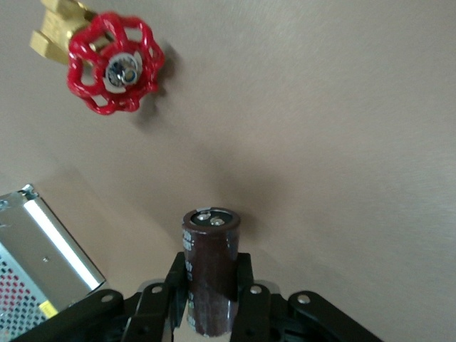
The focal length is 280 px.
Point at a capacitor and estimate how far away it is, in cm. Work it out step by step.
Position in the image: (211, 267)
Opposite edges: (187, 272), (236, 272)
Span in the image = 236 - 187 = 49 px
Real span ≈ 2.5 cm
Distance = focal length · real span / span in the image = 280 · 2.5 / 49 = 14.3 cm
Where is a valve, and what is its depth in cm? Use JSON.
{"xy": [116, 69], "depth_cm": 13.0}
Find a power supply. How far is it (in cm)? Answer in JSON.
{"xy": [39, 264], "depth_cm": 19.0}
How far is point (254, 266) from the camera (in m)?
0.180
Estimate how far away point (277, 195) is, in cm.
16.4
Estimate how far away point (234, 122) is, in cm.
15.9
